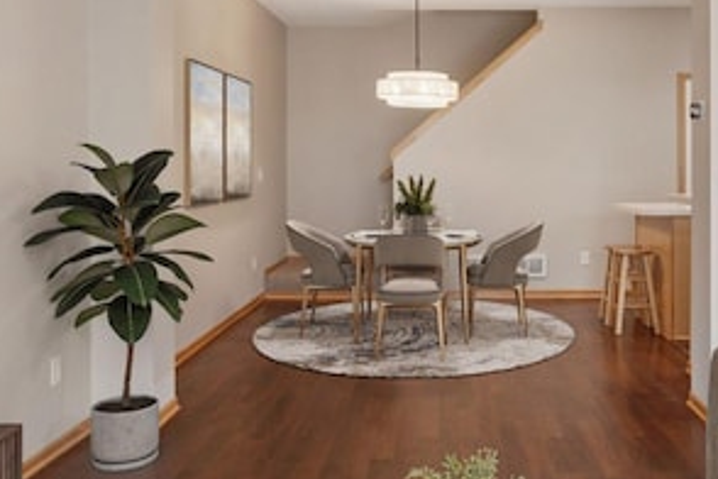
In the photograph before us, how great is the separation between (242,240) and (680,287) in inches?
138

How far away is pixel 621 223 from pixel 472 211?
1.39m

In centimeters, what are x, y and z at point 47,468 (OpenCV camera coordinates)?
(-127, 93, 348)

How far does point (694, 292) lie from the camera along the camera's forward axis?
12.6 ft

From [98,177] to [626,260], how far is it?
12.5 feet

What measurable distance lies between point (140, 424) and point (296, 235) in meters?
2.31

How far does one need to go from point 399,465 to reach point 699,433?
144 centimetres

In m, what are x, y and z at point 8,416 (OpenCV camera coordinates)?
(-1.33, 0.67, 3.24)

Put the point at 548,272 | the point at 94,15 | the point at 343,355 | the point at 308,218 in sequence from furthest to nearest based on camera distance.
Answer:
1. the point at 308,218
2. the point at 548,272
3. the point at 343,355
4. the point at 94,15

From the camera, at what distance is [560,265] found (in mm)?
7019

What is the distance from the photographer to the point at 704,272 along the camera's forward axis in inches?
145

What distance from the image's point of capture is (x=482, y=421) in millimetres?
3804

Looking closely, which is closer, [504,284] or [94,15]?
[94,15]

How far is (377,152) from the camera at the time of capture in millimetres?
8198

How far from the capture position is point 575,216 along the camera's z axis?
7.01 meters

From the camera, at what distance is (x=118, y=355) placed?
3871mm

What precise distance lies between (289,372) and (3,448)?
94.9 inches

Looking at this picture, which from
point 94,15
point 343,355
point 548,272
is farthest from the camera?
point 548,272

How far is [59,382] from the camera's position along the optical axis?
3.65m

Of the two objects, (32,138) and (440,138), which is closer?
(32,138)

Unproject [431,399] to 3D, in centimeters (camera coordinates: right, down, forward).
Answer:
(40, 84, 418)

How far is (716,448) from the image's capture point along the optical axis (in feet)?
8.13

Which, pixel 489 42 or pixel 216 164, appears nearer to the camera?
pixel 216 164
